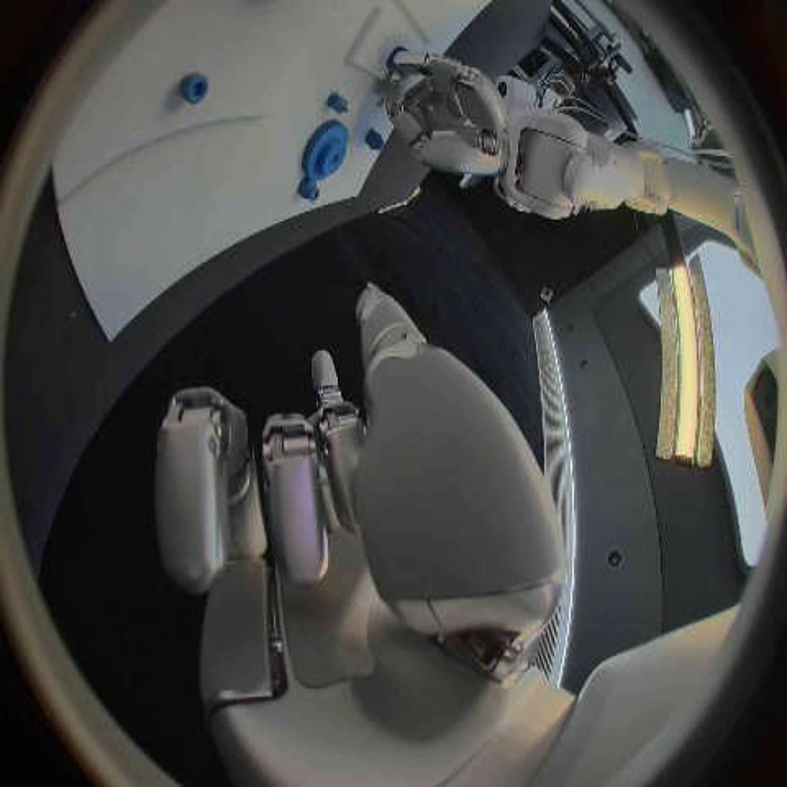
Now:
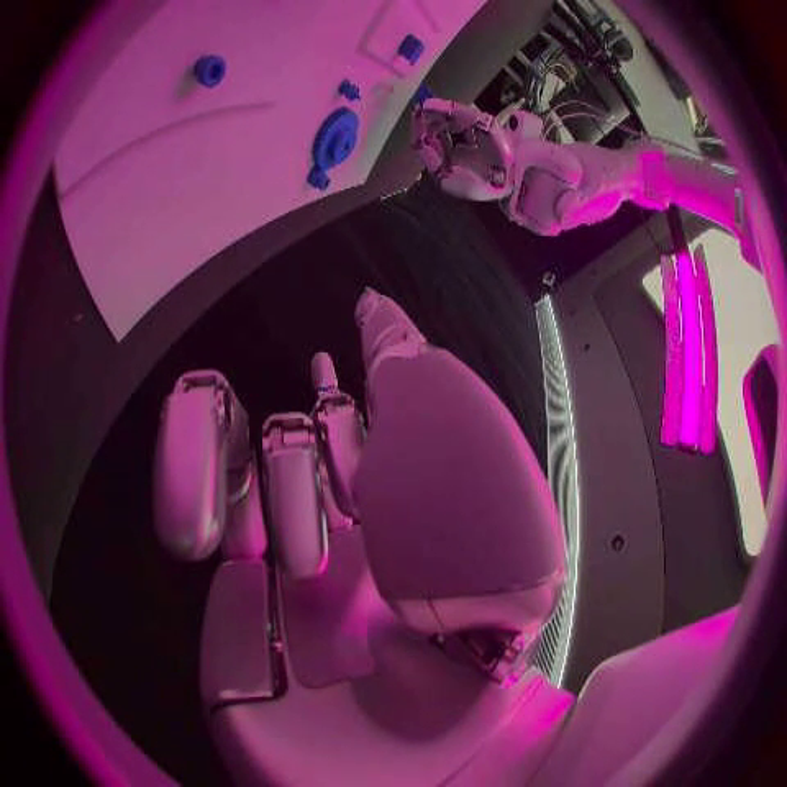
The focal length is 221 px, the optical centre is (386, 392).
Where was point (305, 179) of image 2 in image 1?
[296, 190]
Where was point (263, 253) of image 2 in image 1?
[256, 260]
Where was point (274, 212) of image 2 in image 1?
[266, 221]
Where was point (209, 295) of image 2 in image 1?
[202, 298]
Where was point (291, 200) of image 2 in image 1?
[282, 210]
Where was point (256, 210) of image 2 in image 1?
[248, 218]
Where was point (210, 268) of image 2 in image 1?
[204, 271]
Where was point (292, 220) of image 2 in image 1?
[285, 229]
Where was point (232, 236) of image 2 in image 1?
[224, 242]
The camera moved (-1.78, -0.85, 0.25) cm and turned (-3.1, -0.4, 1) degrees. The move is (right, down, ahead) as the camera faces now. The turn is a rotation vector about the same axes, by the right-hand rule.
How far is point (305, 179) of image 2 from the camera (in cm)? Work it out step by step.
Same point in image 1: (296, 190)
Lens distortion: too large to triangulate
Estimated depth ≈ 19.7 cm
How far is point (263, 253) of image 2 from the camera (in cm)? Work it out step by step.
Same point in image 1: (256, 260)
Lens distortion: too large to triangulate
Estimated depth ≈ 24.0 cm
